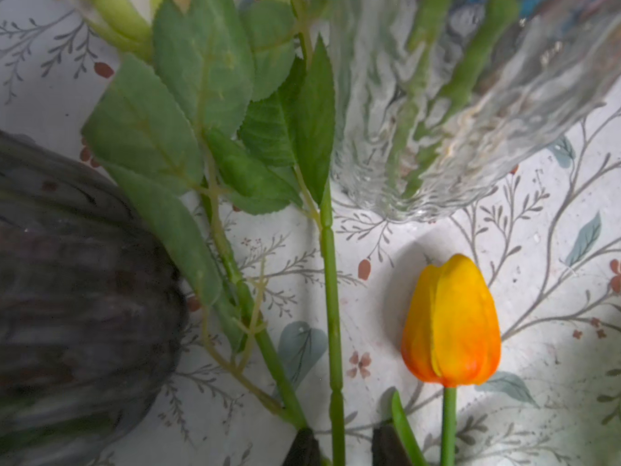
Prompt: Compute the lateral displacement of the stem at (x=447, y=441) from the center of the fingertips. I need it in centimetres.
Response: 4.0 cm to the right.

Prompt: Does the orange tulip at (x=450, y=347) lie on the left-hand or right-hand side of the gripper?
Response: Right.

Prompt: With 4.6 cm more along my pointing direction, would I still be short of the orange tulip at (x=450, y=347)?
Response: No.

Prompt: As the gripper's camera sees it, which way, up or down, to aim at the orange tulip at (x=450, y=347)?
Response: Up.

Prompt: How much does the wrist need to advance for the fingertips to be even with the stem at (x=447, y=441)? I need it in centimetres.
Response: 1.4 cm.

